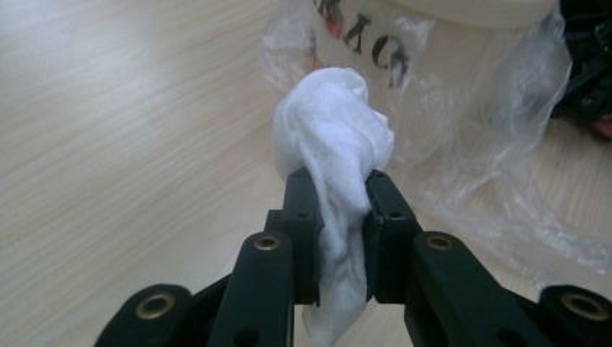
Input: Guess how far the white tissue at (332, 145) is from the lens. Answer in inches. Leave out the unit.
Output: 3.7
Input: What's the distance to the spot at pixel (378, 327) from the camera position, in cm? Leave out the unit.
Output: 17.1
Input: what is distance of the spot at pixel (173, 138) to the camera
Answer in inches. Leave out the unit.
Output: 8.9
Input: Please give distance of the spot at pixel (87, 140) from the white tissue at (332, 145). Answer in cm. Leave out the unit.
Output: 19.9
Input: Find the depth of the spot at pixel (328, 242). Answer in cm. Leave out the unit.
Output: 8.6
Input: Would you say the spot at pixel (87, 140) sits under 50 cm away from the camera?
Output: Yes
